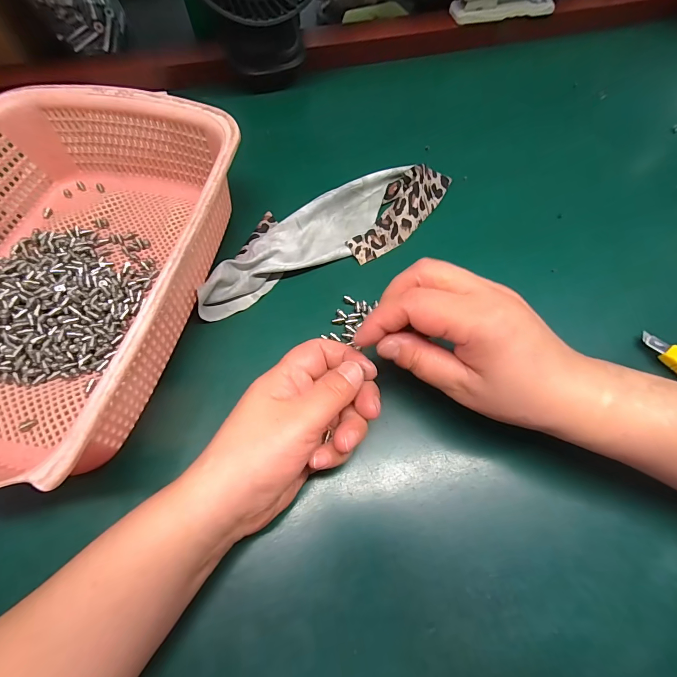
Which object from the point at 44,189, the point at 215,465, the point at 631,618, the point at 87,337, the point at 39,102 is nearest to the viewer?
the point at 215,465

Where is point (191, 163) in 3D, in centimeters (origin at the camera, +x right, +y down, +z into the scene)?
(-12.7, -15.1, 30.6)

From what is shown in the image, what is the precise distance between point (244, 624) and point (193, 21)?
0.619m

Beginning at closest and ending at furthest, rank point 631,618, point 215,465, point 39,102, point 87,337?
point 215,465
point 631,618
point 87,337
point 39,102

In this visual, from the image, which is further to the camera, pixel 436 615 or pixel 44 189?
pixel 44 189

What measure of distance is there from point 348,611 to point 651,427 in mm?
185

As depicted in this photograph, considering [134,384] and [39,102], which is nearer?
[134,384]

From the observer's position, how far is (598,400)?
0.180 m

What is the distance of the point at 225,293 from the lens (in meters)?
0.280

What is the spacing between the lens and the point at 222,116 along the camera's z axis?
10.42 inches

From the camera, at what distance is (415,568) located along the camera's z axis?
0.206 meters

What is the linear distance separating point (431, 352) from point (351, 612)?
0.495 feet

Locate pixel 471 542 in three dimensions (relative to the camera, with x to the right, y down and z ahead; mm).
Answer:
(80, 122, 212)

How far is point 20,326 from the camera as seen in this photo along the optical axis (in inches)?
9.78

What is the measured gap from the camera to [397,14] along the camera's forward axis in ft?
1.511

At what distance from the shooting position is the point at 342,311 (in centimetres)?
27.6

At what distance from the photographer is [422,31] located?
44.0 cm

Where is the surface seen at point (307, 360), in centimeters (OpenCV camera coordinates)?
(-1.9, 1.3, 21.6)

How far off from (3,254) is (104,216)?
0.269ft

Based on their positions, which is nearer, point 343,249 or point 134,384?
point 134,384

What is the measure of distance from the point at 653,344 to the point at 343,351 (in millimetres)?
231

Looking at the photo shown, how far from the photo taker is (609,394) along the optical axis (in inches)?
7.12

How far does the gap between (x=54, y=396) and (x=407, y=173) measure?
0.334 m
